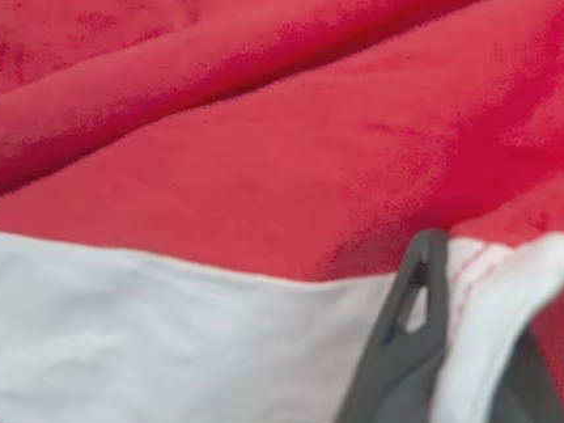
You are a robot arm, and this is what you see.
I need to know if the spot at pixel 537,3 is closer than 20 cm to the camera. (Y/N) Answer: Y
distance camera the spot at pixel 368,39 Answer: 13.2 cm
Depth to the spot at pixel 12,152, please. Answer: 14.9 cm
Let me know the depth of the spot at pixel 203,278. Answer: 11.4 cm
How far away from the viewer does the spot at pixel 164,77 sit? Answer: 14.0 cm
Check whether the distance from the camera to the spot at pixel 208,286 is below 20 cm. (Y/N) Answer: Y
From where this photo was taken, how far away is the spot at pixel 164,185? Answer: 12.6 cm
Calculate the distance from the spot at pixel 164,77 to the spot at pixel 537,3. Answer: 7.6 cm
